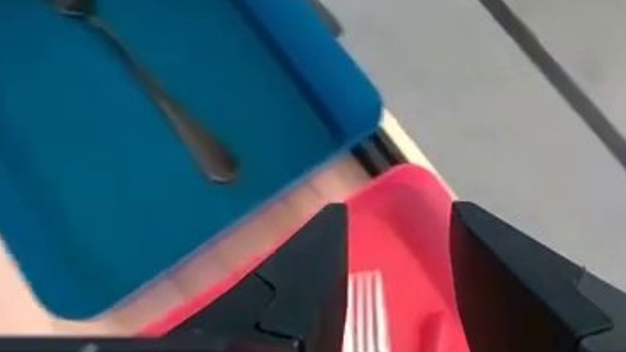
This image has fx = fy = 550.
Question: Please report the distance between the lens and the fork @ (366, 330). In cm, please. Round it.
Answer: 31 centimetres

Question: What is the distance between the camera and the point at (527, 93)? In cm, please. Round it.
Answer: 145 centimetres

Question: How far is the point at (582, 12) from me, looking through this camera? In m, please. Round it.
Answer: 1.58 metres

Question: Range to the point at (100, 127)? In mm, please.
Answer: 323 millimetres

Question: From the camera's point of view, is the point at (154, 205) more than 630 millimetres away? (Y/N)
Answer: N

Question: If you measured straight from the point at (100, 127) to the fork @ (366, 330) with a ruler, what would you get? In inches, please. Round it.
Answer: 7 inches

